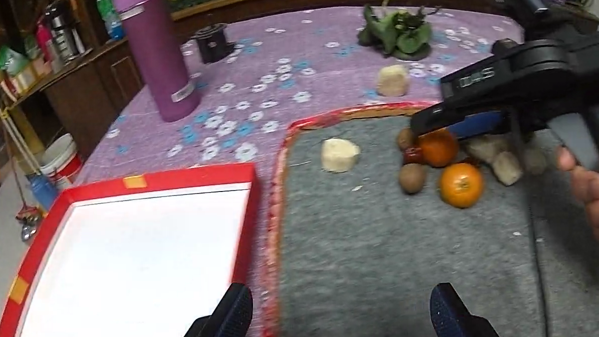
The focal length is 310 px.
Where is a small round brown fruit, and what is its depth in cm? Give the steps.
Position in the image: (412, 175)
Opposite edges: (412, 163), (412, 194)
Size in the image = 194 - 163 = 31 px
Real size ≈ 2.4 cm
Distance = focal length · real size / size in the image = 310 · 2.4 / 31 = 24.0 cm
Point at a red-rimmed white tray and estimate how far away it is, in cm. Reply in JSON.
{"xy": [129, 258], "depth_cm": 21.5}
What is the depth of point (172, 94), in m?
0.336
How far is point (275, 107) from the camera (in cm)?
34.7
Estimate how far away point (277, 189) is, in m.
0.249
